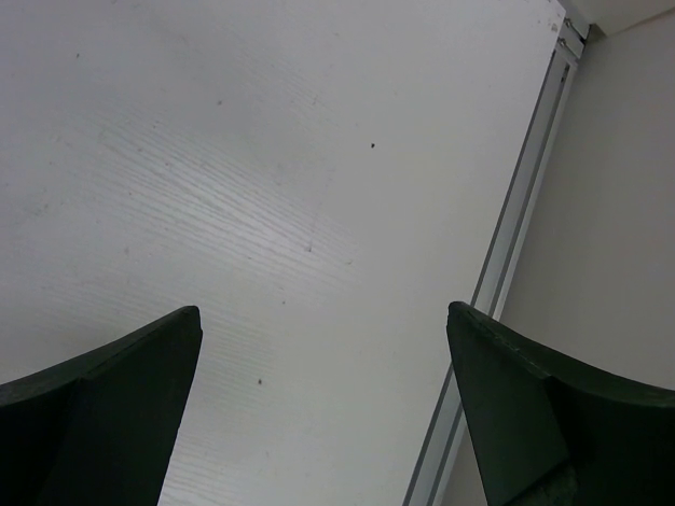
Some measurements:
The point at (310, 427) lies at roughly 33 cm from the camera.
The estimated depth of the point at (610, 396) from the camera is 7 cm.
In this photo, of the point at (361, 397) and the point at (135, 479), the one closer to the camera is the point at (135, 479).
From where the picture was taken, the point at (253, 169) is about 31 cm away.
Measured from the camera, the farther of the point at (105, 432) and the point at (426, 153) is the point at (426, 153).
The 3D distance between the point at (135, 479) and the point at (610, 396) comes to 10 cm.
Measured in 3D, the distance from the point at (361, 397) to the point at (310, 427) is 5 cm.
